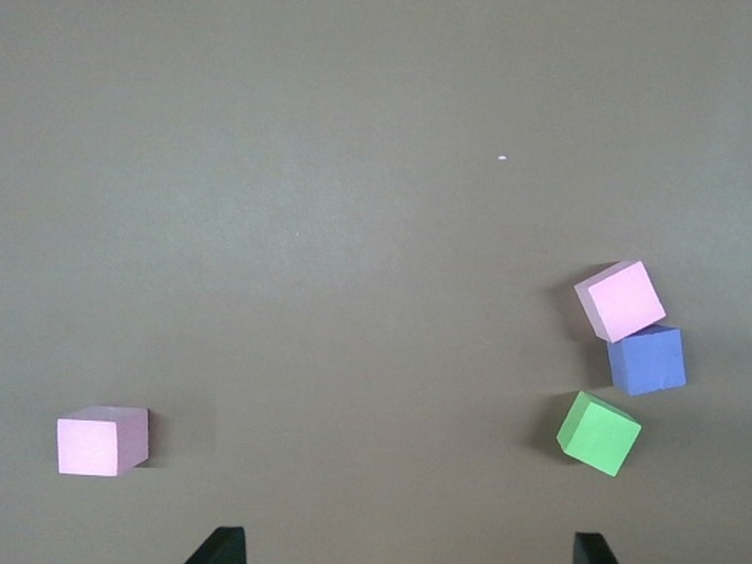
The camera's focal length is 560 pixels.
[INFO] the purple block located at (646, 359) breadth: 7.0 cm
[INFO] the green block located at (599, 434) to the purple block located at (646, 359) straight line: 9.0 cm
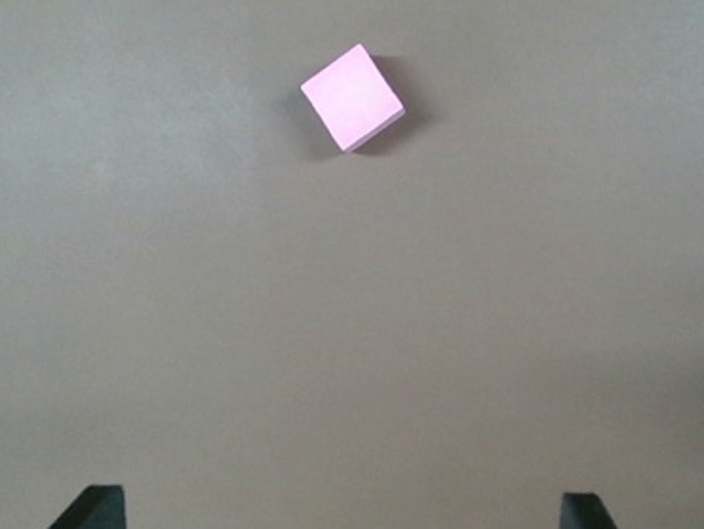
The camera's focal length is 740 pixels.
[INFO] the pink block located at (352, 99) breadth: 5.7 cm
